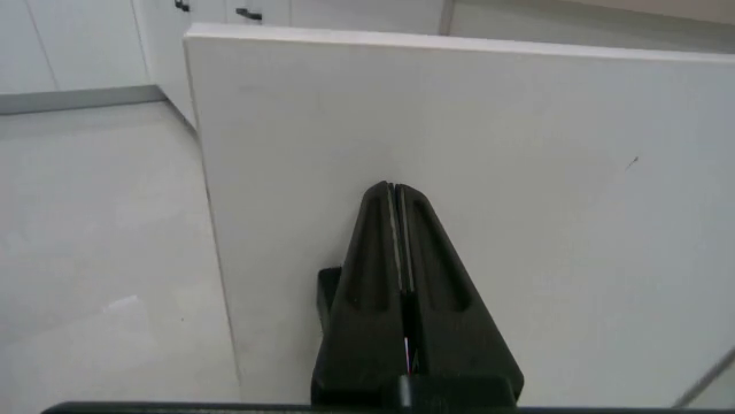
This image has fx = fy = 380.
Of the two, point x=171, y=330 and point x=136, y=182, the farther is point x=136, y=182.
The distance from the camera to point x=223, y=347 is 90 centimeters.
Ranking point x=108, y=389 and point x=107, y=321 by depth, the farther comes out as point x=107, y=321.
Point x=141, y=208 lies at roughly 135 centimeters from the camera.
The vector from point x=141, y=208 to point x=107, y=321 has a length of 53 centimeters.
Between point x=481, y=18 and point x=136, y=182, the distance is 150 centimeters.
The range from the camera to point x=481, y=18 is 41 centimeters.
